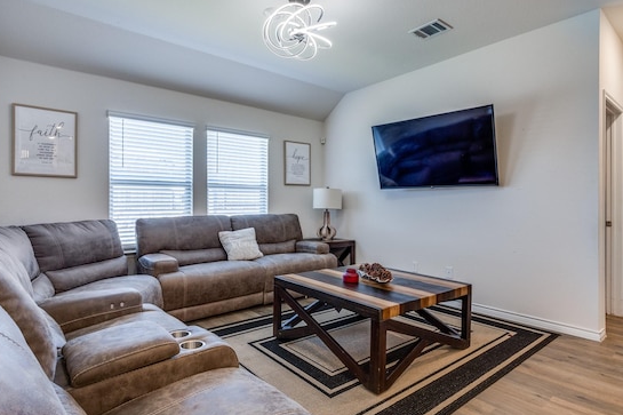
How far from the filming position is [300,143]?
5.28m

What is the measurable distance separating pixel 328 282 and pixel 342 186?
2600 mm

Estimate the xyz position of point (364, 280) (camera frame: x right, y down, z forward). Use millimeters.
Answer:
(415, 578, 2820)

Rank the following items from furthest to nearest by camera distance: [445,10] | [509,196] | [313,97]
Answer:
1. [313,97]
2. [509,196]
3. [445,10]

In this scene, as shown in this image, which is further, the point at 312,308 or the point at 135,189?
the point at 135,189

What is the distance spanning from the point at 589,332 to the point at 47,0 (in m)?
5.05

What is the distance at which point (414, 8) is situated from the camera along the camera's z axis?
285cm

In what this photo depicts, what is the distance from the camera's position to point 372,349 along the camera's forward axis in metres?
2.13

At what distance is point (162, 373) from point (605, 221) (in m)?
4.11

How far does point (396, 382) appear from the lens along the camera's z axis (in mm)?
2226

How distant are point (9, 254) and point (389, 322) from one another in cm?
217

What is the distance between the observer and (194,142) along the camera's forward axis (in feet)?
14.1

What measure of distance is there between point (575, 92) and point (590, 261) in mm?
1417

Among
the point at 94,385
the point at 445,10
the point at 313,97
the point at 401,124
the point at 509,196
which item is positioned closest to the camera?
the point at 94,385

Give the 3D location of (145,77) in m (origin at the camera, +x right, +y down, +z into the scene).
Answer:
(-1.76, -1.39, 3.79)

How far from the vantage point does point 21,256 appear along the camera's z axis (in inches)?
90.9

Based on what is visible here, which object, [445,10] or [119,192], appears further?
[119,192]

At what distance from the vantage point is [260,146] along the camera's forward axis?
16.1 feet

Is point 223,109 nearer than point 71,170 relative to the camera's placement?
No

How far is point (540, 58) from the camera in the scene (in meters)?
3.21

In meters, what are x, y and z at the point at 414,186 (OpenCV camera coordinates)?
(1.19, -0.24, 4.11)

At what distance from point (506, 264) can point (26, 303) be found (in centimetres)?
361

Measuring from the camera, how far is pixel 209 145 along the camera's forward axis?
4.42m
